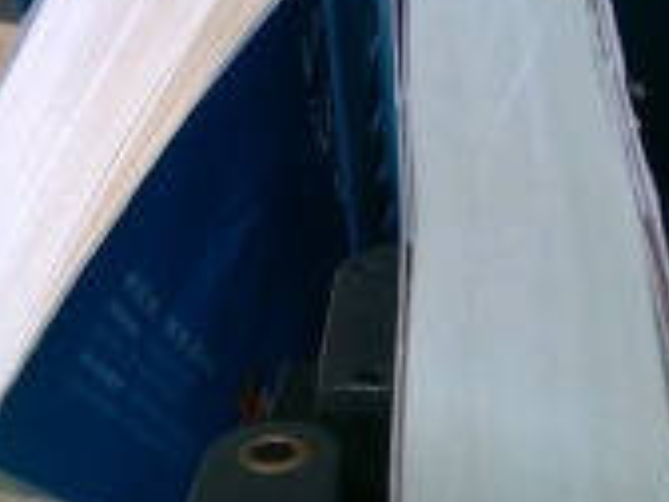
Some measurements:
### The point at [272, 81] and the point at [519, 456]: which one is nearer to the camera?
the point at [519, 456]

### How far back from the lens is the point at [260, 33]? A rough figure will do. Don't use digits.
twenty centimetres

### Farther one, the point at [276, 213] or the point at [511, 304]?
the point at [276, 213]

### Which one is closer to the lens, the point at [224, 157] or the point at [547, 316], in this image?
the point at [547, 316]

